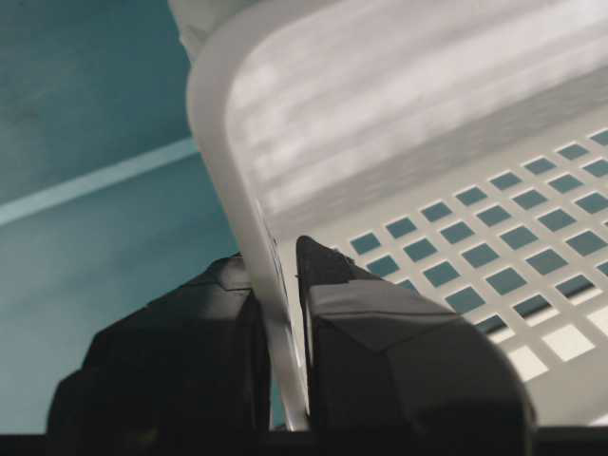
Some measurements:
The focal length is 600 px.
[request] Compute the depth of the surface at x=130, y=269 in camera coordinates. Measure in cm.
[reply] 47.9 cm
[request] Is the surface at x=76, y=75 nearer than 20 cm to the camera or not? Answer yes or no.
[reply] no
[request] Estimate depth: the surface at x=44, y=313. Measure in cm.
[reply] 47.1 cm
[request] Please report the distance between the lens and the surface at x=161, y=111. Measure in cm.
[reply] 43.9 cm
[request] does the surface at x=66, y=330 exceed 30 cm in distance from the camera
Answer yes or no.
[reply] yes
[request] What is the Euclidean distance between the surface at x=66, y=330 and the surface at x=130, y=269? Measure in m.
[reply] 0.072 m
